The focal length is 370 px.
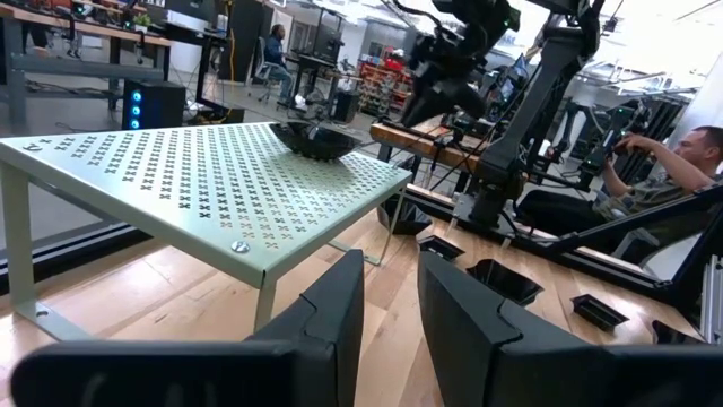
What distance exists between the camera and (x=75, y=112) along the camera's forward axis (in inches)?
122.78

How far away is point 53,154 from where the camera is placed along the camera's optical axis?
0.772 ft

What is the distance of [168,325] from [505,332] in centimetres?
31.9

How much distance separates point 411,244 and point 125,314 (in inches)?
15.93

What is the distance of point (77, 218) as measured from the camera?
1865mm

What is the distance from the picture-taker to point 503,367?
58mm

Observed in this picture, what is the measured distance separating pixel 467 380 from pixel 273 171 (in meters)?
0.275

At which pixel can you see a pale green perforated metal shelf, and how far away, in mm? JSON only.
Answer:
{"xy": [203, 181], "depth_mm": 259}

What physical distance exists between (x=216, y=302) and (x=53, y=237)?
0.575 ft

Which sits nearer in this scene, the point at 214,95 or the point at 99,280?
the point at 99,280

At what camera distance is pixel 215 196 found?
24.2cm

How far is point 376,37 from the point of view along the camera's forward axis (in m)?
4.434

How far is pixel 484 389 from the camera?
6.4 centimetres

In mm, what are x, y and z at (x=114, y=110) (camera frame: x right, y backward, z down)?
(-2337, -3395, -903)

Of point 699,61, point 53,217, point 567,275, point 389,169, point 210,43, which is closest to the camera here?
point 389,169

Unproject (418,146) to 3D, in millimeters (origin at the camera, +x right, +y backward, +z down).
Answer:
(261, -1758, -289)

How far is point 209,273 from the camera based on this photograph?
1.261ft

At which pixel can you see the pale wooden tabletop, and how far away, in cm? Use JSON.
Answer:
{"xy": [170, 283], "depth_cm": 35.4}

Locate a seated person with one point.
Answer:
(678, 170)

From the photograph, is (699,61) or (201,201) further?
(699,61)
